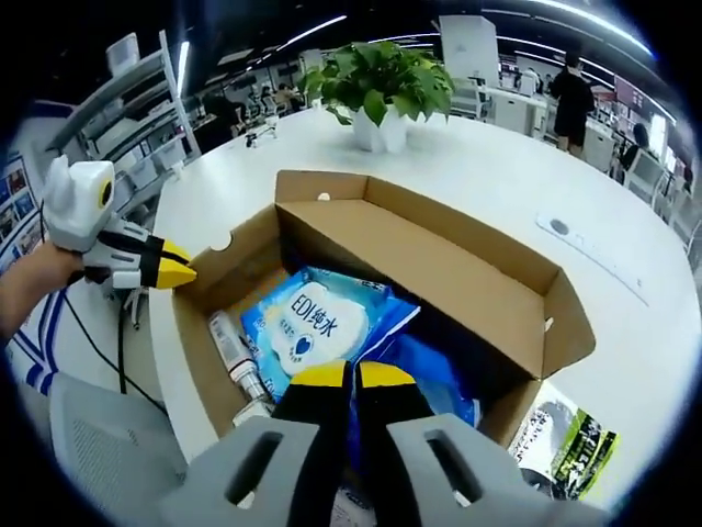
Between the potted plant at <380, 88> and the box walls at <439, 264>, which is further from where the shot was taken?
the potted plant
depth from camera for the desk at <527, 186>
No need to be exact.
361 mm
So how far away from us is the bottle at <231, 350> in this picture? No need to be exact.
192 mm
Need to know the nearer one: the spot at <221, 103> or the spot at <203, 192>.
the spot at <203, 192>
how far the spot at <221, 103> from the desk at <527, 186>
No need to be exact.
4730 mm
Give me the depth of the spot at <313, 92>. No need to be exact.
439 mm
